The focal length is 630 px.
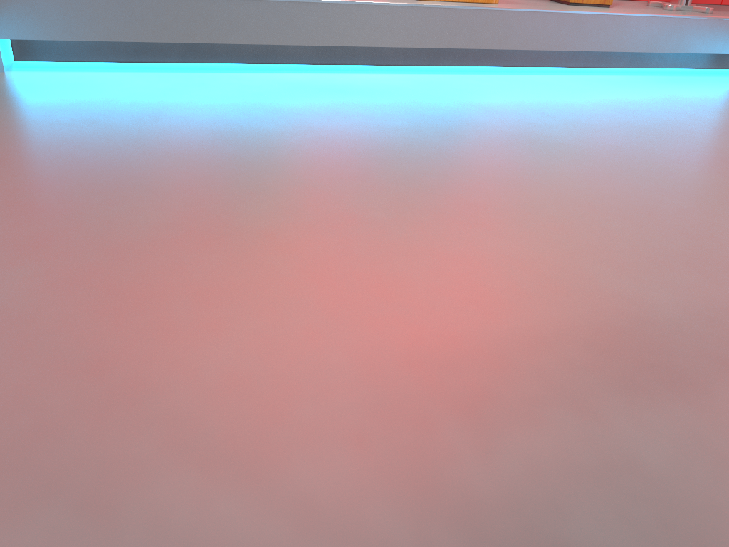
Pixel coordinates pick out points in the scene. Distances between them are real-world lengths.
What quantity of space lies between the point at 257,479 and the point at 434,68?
231 centimetres

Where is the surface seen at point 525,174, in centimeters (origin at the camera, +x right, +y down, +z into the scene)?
(37, -23, 143)

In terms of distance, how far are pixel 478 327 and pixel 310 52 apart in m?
1.92

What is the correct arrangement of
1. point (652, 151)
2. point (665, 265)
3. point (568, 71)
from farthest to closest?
point (568, 71), point (652, 151), point (665, 265)

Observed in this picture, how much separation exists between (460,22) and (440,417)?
2.07 m

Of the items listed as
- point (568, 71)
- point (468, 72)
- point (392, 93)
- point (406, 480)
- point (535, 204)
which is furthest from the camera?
point (568, 71)

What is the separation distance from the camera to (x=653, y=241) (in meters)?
1.13

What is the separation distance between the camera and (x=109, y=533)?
518mm

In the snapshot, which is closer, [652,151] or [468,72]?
[652,151]

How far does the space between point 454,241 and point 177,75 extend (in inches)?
57.7

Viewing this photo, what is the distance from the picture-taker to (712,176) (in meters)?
1.50

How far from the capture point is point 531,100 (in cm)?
215

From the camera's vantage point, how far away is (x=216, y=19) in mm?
2131

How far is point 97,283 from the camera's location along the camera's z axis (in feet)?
2.87

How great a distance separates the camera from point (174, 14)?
2084mm

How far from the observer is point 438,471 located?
602mm

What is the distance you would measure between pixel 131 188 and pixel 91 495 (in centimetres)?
77

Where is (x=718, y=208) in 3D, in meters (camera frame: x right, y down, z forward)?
(0.74, -0.14, 1.31)

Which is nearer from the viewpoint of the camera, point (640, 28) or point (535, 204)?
point (535, 204)

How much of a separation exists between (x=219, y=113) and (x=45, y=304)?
3.38ft

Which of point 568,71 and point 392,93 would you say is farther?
point 568,71

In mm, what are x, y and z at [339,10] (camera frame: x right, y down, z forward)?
(-90, -932, 2238)

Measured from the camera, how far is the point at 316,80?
2.22m
